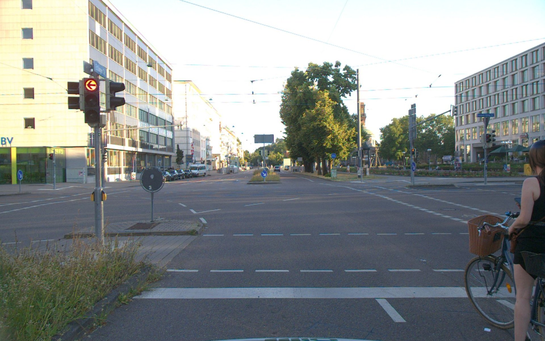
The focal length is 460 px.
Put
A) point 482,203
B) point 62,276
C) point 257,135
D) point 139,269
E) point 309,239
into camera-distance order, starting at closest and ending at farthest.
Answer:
point 62,276 < point 139,269 < point 309,239 < point 482,203 < point 257,135

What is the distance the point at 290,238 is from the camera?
10266mm

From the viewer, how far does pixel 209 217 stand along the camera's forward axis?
1469 centimetres

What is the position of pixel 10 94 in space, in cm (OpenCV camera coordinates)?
(-3105, -811, 5341)

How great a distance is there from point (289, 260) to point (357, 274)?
144cm

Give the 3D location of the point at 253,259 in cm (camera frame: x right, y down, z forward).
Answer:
(-41, 152, 804)

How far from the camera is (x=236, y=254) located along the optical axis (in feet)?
27.5

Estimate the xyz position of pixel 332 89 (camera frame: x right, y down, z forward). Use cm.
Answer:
(782, -1059, 6486)

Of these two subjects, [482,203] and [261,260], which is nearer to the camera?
[261,260]

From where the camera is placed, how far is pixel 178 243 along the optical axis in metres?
9.52

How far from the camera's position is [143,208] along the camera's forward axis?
1831cm

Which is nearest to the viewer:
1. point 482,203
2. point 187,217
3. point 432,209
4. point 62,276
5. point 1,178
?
point 62,276

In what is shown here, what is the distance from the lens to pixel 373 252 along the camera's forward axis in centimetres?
856

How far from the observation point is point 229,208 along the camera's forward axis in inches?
692

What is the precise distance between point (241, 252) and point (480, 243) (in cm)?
502

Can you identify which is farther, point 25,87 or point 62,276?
point 25,87

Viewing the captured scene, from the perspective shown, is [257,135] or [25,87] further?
[25,87]

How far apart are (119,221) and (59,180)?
42434 mm

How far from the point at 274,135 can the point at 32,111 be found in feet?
95.2

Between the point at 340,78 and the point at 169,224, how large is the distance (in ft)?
192

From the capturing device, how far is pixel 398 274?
270 inches

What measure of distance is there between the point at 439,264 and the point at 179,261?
429 cm

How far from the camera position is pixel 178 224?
12.1 metres
